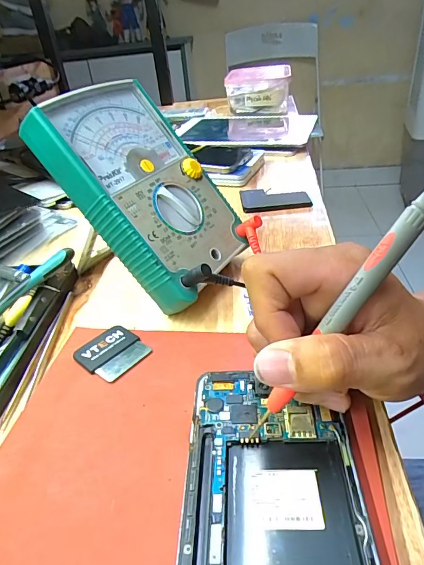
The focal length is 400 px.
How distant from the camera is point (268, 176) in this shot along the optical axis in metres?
0.544

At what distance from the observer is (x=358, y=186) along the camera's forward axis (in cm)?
232.3

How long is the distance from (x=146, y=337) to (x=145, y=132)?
6.40 inches

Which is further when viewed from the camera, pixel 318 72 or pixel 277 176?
pixel 318 72

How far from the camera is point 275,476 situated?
18.5 centimetres

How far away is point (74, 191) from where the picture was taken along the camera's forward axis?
277 millimetres

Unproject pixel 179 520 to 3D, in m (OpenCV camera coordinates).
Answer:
(-0.014, 0.104, 0.174)

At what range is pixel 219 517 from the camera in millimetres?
169

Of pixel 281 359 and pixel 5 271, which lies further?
pixel 5 271

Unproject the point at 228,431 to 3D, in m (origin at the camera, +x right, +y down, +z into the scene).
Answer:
(0.009, 0.076, 0.202)

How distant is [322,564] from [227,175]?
434 mm

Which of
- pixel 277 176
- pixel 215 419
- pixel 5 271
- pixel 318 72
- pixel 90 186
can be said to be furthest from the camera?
pixel 318 72

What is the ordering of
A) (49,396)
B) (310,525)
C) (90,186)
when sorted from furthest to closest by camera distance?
(90,186)
(49,396)
(310,525)

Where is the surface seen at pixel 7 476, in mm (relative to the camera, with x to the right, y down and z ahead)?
(-103, 98, 202)

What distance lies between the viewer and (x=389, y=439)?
20.4cm

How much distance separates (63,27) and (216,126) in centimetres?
187.3

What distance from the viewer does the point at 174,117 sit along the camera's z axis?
810 mm

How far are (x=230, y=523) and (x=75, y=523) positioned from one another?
0.070m

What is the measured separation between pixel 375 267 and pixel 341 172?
95.12 inches

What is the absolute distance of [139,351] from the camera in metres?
0.265

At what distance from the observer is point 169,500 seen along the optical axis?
7.19 inches

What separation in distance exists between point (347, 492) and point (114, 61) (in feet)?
6.672

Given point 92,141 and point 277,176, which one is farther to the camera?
point 277,176
